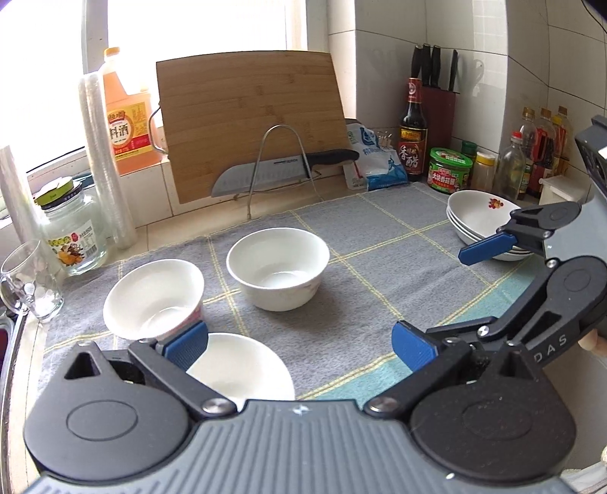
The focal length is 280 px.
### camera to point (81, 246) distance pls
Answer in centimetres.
33.9

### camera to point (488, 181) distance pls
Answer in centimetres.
53.2

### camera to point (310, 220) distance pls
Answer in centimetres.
46.3

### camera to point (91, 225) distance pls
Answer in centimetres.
34.8

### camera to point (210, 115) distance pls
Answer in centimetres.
40.5

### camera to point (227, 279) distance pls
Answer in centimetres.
34.5

